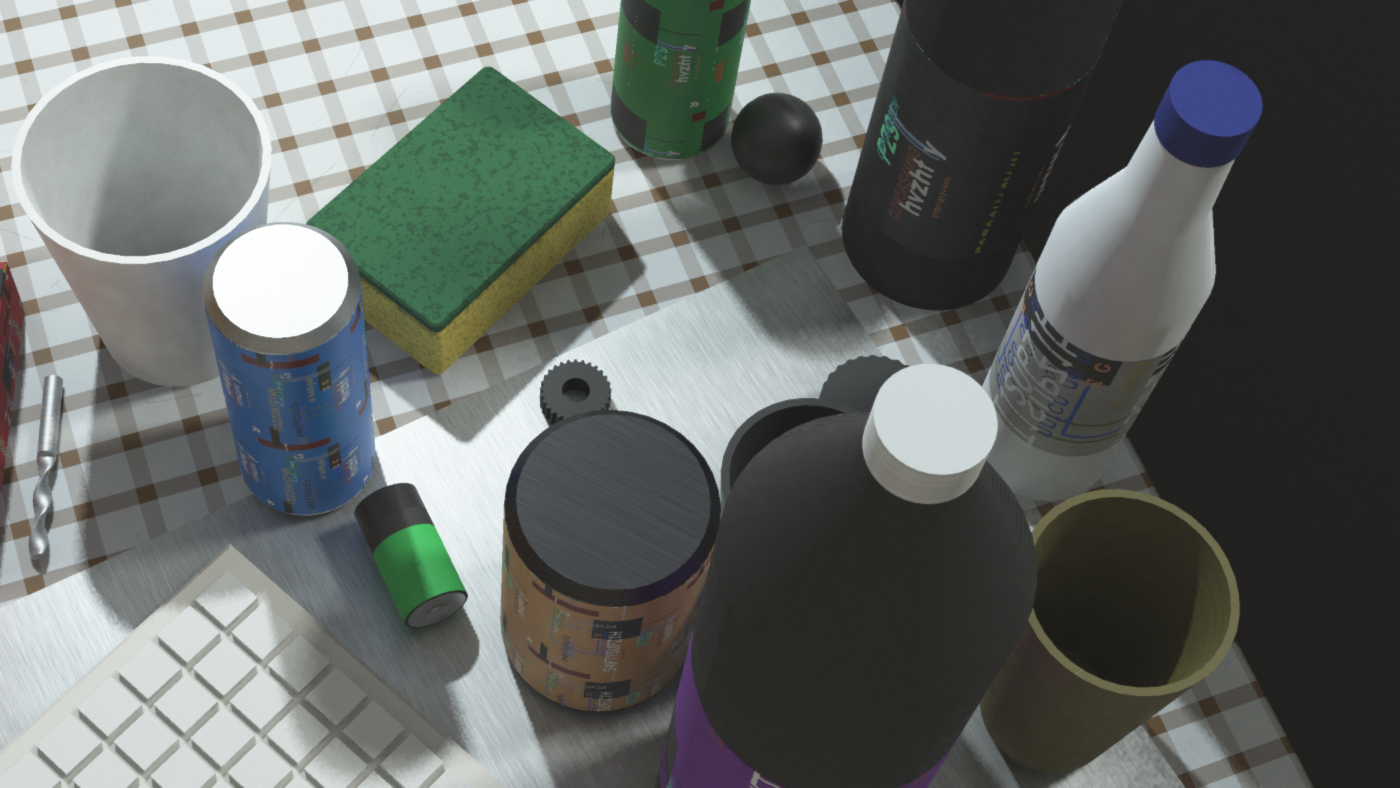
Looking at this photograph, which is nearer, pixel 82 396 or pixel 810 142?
pixel 82 396

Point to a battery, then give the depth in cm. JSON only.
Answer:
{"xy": [410, 555], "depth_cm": 76.5}

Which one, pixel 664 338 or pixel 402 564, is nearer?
pixel 402 564

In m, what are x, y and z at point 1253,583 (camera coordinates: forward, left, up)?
(1.303, -0.354, -0.121)

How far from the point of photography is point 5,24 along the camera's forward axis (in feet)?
2.942

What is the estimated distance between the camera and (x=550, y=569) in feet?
2.219

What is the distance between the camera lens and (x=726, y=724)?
0.594 metres

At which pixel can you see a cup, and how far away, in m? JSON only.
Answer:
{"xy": [144, 195], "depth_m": 0.811}

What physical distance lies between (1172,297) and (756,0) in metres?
0.314

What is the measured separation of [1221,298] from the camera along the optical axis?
1.243 metres

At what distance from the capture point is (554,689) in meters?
0.754

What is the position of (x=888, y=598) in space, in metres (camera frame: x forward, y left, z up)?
(0.513, -0.047, -0.052)

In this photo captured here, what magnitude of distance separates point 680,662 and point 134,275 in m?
0.245

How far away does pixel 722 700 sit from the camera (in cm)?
58.6

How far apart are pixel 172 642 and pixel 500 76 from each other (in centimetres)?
27.4

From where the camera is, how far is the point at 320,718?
2.438 feet

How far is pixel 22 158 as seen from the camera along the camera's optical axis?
2.401ft

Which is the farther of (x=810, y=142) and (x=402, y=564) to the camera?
(x=810, y=142)
